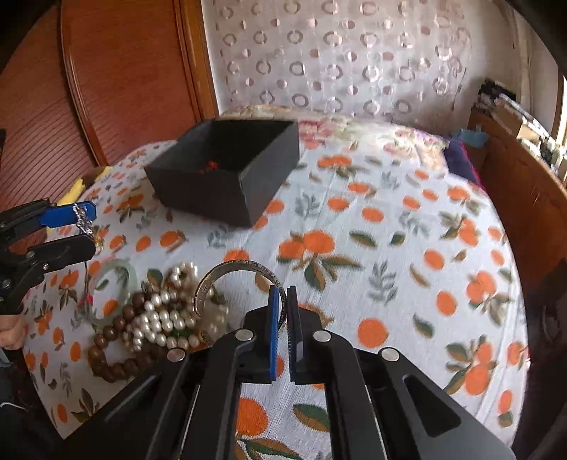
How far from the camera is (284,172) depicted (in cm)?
22.3

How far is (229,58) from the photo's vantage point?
60.13 inches

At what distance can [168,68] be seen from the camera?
0.775m

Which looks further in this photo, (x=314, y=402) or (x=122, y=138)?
(x=122, y=138)

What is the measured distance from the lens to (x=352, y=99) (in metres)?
1.558

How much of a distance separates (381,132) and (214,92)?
1822mm

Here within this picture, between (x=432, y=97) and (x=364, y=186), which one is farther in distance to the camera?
(x=432, y=97)

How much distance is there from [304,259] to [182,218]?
13.4 cm

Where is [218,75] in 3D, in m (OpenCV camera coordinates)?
(-0.647, -1.660, 1.696)

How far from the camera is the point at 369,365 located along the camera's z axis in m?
0.066

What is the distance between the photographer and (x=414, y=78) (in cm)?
117.8

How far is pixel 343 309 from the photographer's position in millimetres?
136

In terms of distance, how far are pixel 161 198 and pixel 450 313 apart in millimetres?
297

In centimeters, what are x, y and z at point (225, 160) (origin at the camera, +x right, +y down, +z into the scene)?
(-7.7, -10.5, 27.2)

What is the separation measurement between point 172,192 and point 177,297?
11.0 cm

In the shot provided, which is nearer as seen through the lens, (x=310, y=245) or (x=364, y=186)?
(x=310, y=245)

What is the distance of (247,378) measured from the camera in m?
0.065

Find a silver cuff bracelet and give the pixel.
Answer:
(241, 280)
